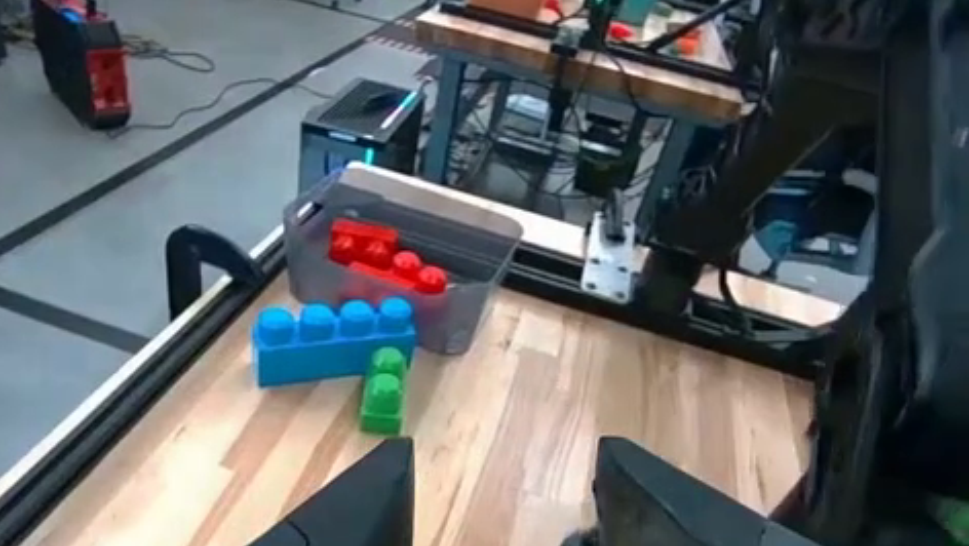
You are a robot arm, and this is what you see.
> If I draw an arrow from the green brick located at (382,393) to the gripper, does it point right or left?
right
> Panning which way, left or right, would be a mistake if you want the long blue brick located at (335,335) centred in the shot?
right
